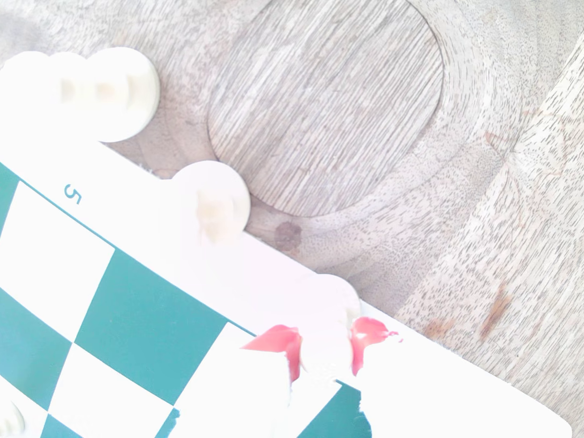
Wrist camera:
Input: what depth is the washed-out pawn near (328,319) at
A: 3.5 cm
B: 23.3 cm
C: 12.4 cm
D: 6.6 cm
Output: C
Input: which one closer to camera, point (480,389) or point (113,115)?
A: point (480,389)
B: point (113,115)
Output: B
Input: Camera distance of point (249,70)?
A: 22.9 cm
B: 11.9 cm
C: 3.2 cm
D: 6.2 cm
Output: B
